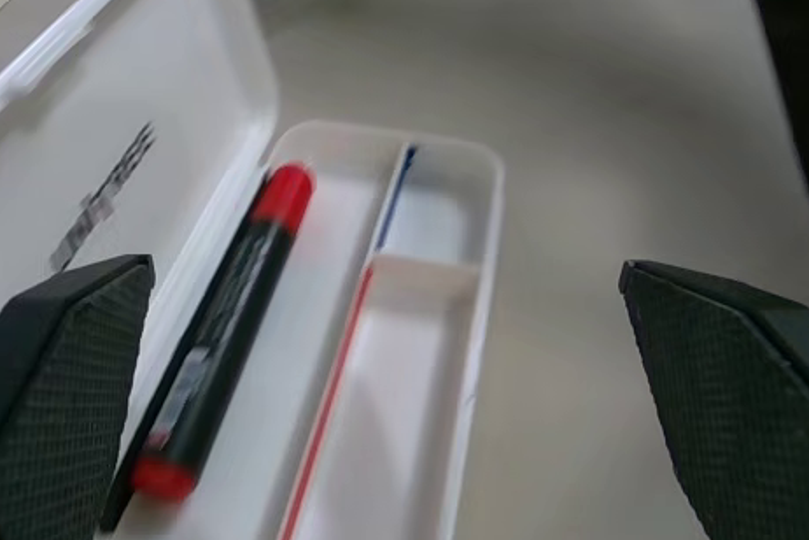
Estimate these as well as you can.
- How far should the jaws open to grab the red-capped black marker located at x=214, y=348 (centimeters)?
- 1.8 cm
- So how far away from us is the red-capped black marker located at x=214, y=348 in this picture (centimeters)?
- 19.6 cm
